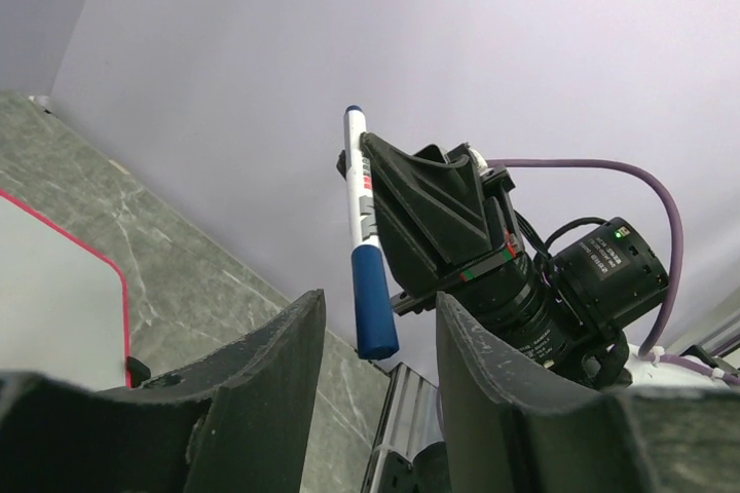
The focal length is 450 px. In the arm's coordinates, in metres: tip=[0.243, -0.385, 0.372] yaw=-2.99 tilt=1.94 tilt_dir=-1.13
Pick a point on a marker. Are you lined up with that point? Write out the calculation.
Marker: pixel (375, 324)
Where the gripper would land if it went straight down: (379, 301)
Offset right in the picture ≈ -0.002 m
Offset up in the picture ≈ -0.017 m
Picture right, in the arm's axes = (cos(yaw), sin(yaw)) = (cos(-2.99), sin(-2.99)) = (-0.989, -0.151)
Picture up, in the arm's axes = (-sin(yaw), cos(yaw)) = (0.151, -0.989)
Move = offset right × picture right + offset up × picture up = -0.002 × (-0.989, -0.151) + (-0.017) × (0.151, -0.989) = (-0.001, 0.017) m
Goal = tip + move = (0.243, -0.385) + (-0.001, 0.017) = (0.242, -0.368) m
Length of the move = √((-0.001)² + 0.017²) = 0.017 m
Lined up (within 0.02 m)? 0.017 < 0.02, so yes
